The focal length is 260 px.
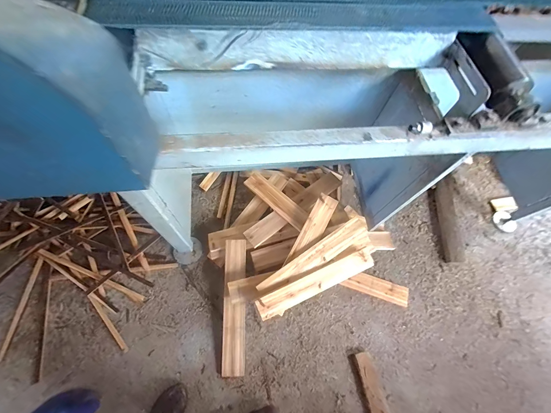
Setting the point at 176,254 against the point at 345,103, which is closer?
the point at 345,103

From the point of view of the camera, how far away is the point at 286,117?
2.984 feet

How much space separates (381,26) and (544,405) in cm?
150.5

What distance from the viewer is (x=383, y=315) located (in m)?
1.112

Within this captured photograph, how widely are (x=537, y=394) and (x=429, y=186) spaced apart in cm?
104.4

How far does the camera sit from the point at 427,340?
3.574 ft

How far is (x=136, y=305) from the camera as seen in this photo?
40.25 inches

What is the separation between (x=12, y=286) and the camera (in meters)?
0.989

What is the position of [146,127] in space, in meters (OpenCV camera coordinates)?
(-0.185, -0.113, 0.371)

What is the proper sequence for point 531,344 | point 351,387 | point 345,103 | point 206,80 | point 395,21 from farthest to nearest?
point 531,344 → point 351,387 → point 345,103 → point 206,80 → point 395,21

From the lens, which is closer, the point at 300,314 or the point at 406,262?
the point at 300,314

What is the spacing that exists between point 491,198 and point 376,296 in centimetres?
88.3

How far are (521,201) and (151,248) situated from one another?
1667 mm

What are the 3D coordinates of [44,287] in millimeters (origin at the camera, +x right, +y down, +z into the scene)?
(-894, 314, 1007)

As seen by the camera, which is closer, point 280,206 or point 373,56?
point 373,56

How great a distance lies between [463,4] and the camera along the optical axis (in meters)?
0.583

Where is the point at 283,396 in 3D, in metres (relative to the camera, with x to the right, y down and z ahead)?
(0.028, 0.699, 0.954)

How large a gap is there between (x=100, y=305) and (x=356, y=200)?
48.38 inches

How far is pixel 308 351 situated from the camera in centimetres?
102.5

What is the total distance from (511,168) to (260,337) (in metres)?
1.354

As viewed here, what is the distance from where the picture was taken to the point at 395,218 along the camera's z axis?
131.3 centimetres

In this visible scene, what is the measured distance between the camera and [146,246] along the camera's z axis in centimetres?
106.2

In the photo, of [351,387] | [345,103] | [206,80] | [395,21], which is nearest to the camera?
[395,21]
